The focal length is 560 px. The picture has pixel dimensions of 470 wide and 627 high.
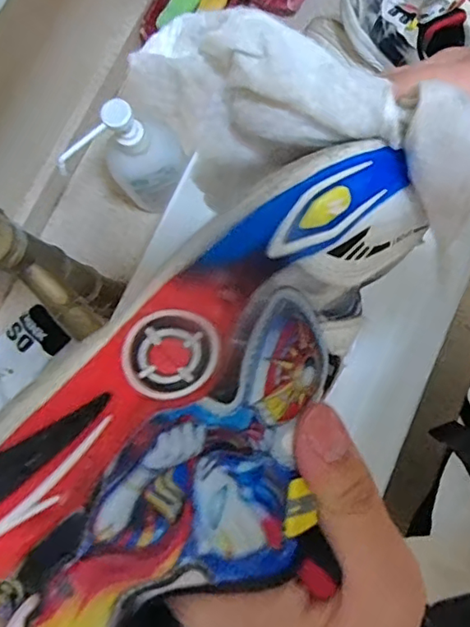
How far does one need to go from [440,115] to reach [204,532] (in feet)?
0.42

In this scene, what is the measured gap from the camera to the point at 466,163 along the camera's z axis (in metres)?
0.15

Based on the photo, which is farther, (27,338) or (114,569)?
(27,338)

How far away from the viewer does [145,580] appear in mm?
154

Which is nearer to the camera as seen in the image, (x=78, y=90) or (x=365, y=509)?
(x=365, y=509)

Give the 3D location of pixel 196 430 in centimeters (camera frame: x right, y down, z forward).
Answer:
(-1.0, 3.1, 15.5)

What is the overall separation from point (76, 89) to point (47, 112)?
5.0 centimetres

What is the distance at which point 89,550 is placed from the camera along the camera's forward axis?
0.516ft

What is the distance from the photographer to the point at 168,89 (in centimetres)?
17.5

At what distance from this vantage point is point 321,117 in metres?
0.15

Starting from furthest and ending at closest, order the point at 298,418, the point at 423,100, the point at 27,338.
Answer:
the point at 27,338 → the point at 298,418 → the point at 423,100

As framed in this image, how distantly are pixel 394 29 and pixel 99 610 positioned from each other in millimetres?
594

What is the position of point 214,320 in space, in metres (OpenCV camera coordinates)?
(-0.005, 0.001, 0.153)

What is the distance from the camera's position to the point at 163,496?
153 millimetres

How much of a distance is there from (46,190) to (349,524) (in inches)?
25.84

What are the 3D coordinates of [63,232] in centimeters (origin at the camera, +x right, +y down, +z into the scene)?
(-21.3, -10.5, 72.4)

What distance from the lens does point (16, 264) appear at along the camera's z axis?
0.47 m

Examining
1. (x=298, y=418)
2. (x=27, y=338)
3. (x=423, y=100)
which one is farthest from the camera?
(x=27, y=338)

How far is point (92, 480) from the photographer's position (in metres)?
0.16

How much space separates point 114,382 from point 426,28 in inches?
21.12

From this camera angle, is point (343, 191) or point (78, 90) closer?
point (343, 191)

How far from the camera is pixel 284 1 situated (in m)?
0.72

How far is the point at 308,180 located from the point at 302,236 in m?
0.01
